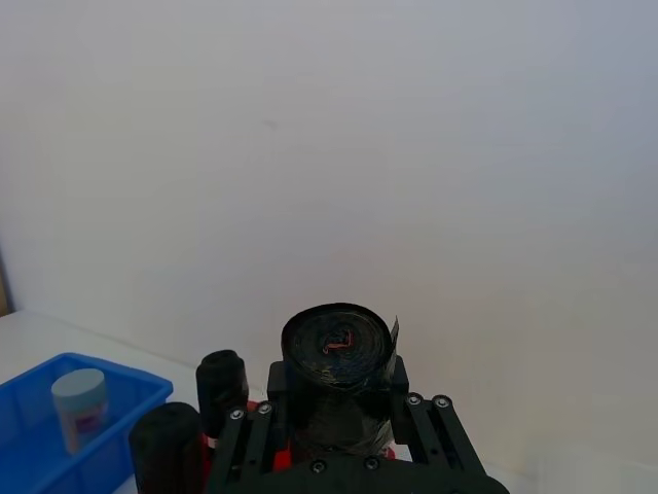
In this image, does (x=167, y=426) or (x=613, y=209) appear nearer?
(x=167, y=426)

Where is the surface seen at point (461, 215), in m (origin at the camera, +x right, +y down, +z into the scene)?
(0.127, -0.030, 0.384)

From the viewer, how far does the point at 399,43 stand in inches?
14.41

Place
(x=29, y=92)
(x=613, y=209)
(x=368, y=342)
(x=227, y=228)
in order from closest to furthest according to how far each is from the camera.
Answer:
(x=368, y=342) < (x=613, y=209) < (x=227, y=228) < (x=29, y=92)

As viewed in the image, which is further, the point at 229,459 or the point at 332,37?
the point at 332,37

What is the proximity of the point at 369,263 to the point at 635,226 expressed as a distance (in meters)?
0.237

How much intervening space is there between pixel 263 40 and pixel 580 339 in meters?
0.427

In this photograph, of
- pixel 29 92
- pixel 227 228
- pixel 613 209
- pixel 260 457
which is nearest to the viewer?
pixel 260 457

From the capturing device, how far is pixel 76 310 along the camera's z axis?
0.710 m

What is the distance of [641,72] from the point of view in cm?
29.8

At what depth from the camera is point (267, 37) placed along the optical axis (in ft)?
1.375

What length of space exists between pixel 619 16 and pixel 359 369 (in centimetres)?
33.3

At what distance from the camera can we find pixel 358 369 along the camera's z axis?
0.449ft

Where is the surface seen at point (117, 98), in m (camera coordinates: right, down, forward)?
(-0.277, -0.197, 0.531)

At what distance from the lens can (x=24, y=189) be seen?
0.672 meters

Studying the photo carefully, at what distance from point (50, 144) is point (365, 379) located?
677 mm

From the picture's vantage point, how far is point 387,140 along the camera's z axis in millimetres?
395

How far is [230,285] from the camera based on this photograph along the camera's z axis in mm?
535

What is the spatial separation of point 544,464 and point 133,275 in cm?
57.0

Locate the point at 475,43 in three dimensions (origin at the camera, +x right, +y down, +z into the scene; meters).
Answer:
(0.125, -0.172, 0.339)

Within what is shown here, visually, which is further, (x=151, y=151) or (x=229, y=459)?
(x=151, y=151)

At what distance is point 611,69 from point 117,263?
0.647 m

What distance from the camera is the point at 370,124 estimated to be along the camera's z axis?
0.398 metres
